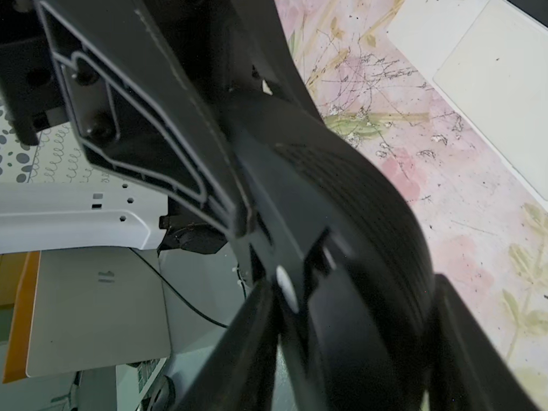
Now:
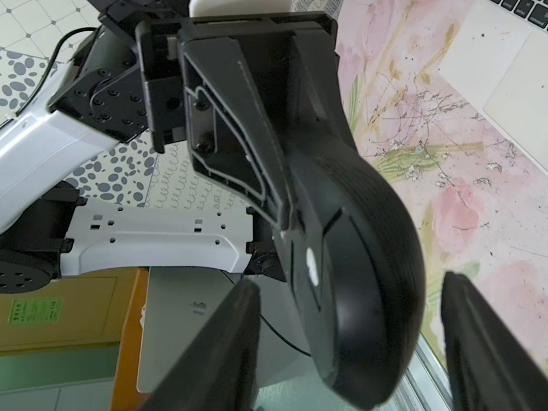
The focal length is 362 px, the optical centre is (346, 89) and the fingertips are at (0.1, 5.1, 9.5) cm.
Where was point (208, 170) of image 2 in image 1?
[111, 163]
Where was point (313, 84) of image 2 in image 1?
[252, 37]
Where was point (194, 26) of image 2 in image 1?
out of view
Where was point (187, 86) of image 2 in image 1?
[55, 51]
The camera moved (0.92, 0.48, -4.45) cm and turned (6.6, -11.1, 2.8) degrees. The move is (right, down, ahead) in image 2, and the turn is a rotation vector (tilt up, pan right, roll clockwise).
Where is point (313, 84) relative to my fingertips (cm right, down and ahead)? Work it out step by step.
Match in image 1: (252, 37)
Lens distortion: small, but non-square pixels can throw off triangulation
Estimated depth ≈ 16.2 cm
Right of the camera = (x − centre x) × depth / focal length = (313 − 346) × 16.2 / 362 = -1.5 cm
Down from the camera = (y − centre y) × depth / focal length = (84 − 89) × 16.2 / 362 = -0.2 cm
From the fingertips = (right, down, depth) − fingertips = (-1.5, -0.2, 16.2) − (0.1, 5.1, 9.5) = (-1.6, -5.3, 6.7) cm
If I closed now, would that point be between the fingertips? no
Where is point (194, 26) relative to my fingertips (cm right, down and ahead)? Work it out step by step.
Match in image 1: out of view, so can't triangulate
Estimated depth ≈ 16.6 cm
Right of the camera ≈ -7.0 cm
Down from the camera ≈ -2.7 cm
From the fingertips = (right, down, depth) − fingertips = (-7.0, -2.7, 16.6) − (0.1, 5.1, 9.5) = (-7.1, -7.8, 7.1) cm
If I closed now, would that point be between the fingertips? no
